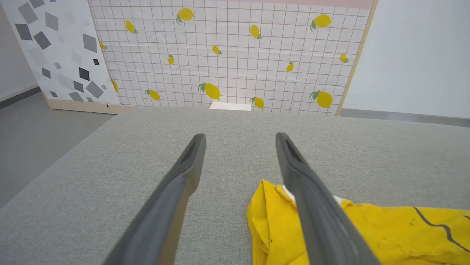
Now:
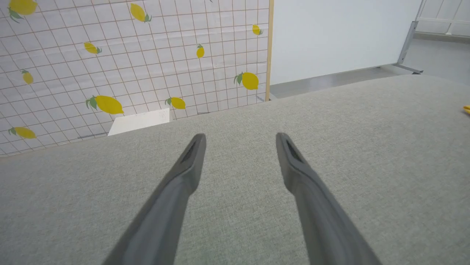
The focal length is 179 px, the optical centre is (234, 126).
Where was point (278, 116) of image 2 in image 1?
[346, 125]
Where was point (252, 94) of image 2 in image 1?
[323, 112]
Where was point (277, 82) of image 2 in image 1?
[351, 107]
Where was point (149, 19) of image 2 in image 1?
[260, 37]
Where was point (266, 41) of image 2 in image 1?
[349, 69]
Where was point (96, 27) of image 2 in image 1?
[224, 37]
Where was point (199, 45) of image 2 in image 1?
[290, 62]
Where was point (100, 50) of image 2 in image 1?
[220, 53]
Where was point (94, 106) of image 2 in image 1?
[203, 90]
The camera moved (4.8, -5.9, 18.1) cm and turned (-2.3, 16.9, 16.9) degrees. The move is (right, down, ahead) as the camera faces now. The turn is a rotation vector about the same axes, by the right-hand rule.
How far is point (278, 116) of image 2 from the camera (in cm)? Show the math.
Same point in image 1: (346, 125)
Lens distortion: small
With the camera's turn undone = (346, 125) rotated by (2.3, -16.9, -16.9) degrees = (278, 97)
Shift in y = 97 - 116 = -19 px
Pixels from centre = 97 - 126 = -29 px
Depth = (focal length * move down - pixels from centre * move ahead) / shift = (179 * (-5.9) - (-29) * 18.1) / (-19) = (-1056.1 - (-524.9)) / (-19) = -531.2 / (-19) = 28.0 cm
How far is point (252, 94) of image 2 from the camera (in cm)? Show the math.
Same point in image 1: (323, 112)
Lens distortion: small
With the camera's turn undone = (323, 112) rotated by (2.3, -16.9, -16.9) degrees = (257, 90)
Shift in x = 257 - 252 = 5 px, too small to triangulate
Depth ≈ 87.0 cm
